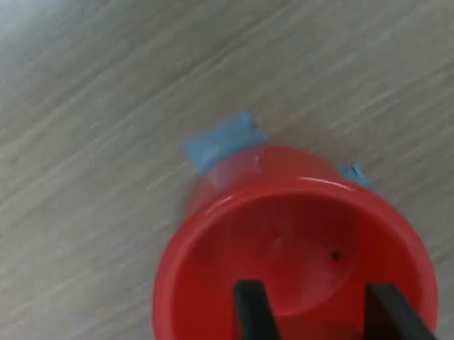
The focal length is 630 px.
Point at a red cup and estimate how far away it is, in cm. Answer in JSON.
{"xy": [274, 216], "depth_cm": 27.9}
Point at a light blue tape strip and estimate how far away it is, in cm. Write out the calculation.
Position in the image: (240, 133)
Opposite edges: (191, 161), (257, 126)
Size in pixels = sqrt((257 - 191)^2 + (161 - 126)^2) = 75 px
Actual size: about 3.3 cm
Depth = focal length * actual size / size in pixels = 630 * 3.3 / 75 = 27.7 cm
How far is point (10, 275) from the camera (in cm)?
29.2
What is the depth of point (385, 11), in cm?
26.7
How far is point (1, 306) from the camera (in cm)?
29.5
